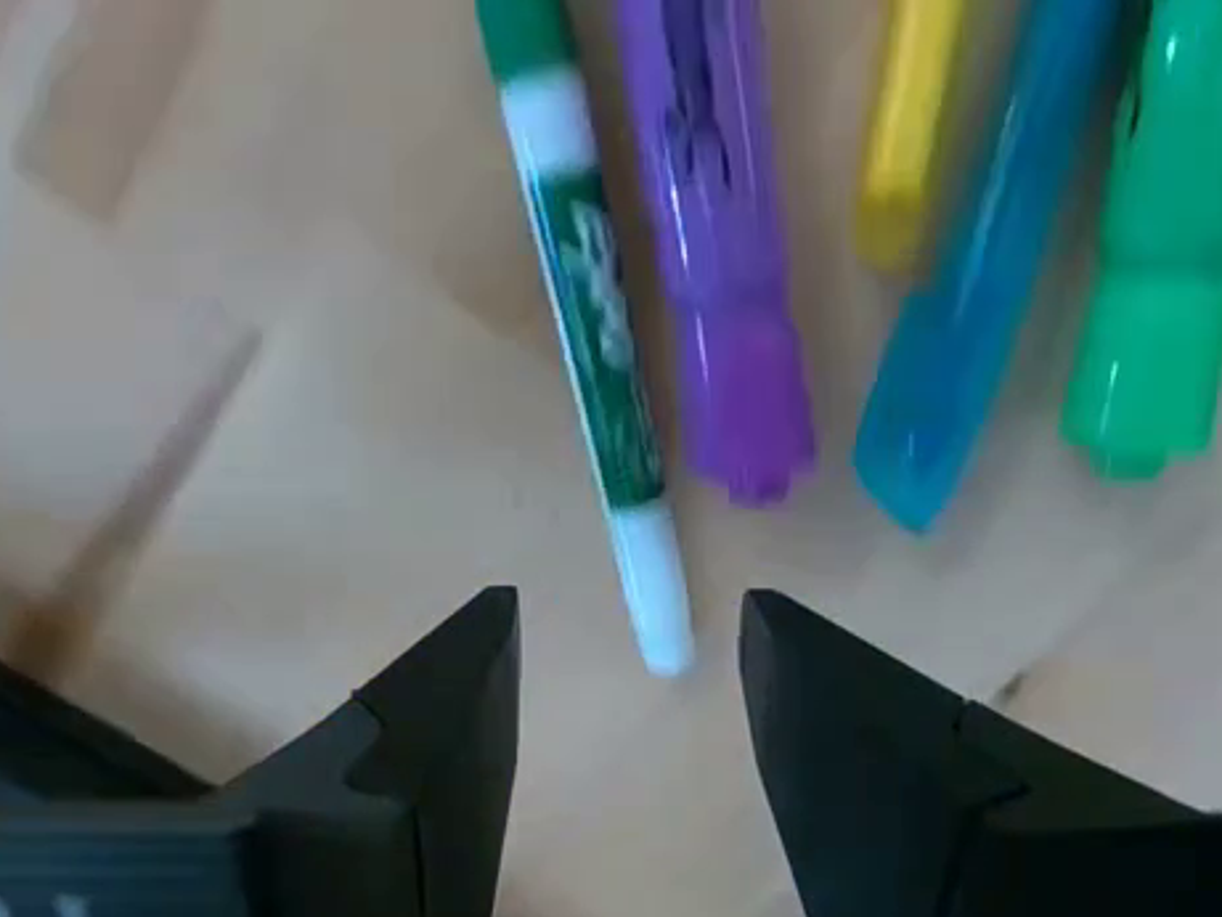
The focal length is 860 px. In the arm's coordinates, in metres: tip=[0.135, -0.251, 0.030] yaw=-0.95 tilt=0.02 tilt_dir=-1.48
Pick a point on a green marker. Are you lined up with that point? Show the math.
Green marker: at (1210, 83)
Where the gripper would land: (626, 537)
Offset right in the image ≈ 0.066 m
Offset up in the image ≈ 0.065 m
Image right, in the arm's axes = (cos(yaw), sin(yaw)) = (cos(-0.95), sin(-0.95)) = (0.582, -0.813)
Image up, in the arm's axes = (-sin(yaw), cos(yaw)) = (0.813, 0.582)
Move = offset right * image right + offset up * image up = 0.066 * (0.582, -0.813) + 0.065 * (0.813, 0.582) = (0.091, -0.016) m
New position = tip + move = (0.135, -0.251) + (0.091, -0.016) = (0.226, -0.267) m
Distance to move = sqrt(0.091^2 + (-0.016)^2) = 0.092 m
Lined up (within 0.02 m)? 0.092 >= 0.02, so no
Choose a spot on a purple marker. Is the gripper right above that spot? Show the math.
Purple marker: at (767, 446)
Where the gripper would land: (626, 537)
Offset right in the image ≈ 0.020 m
Offset up in the image ≈ 0.018 m
Image right, in the arm's axes = (cos(yaw), sin(yaw)) = (cos(-0.95), sin(-0.95)) = (0.582, -0.813)
Image up, in the arm's axes = (-sin(yaw), cos(yaw)) = (0.813, 0.582)
Move = offset right * image right + offset up * image up = 0.020 * (0.582, -0.813) + 0.018 * (0.813, 0.582) = (0.026, -0.006) m
New position = tip + move = (0.135, -0.251) + (0.026, -0.006) = (0.161, -0.257) m
Distance to move = sqrt(0.026^2 + (-0.006)^2) = 0.027 m
Lined up (within 0.02 m)? 0.027 >= 0.02, so no
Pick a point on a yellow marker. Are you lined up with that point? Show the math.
Yellow marker: at (897, 173)
Where the gripper would land: (626, 537)
Offset right in the image ≈ 0.035 m
Offset up in the image ≈ 0.055 m
Image right, in the arm's axes = (cos(yaw), sin(yaw)) = (cos(-0.95), sin(-0.95)) = (0.582, -0.813)
Image up, in the arm's axes = (-sin(yaw), cos(yaw)) = (0.813, 0.582)
Move = offset right * image right + offset up * image up = 0.035 * (0.582, -0.813) + 0.055 * (0.813, 0.582) = (0.065, 0.004) m
New position = tip + move = (0.135, -0.251) + (0.065, 0.004) = (0.200, -0.247) m
Distance to move = sqrt(0.065^2 + 0.004^2) = 0.065 m
Lined up (within 0.02 m)? 0.065 >= 0.02, so no
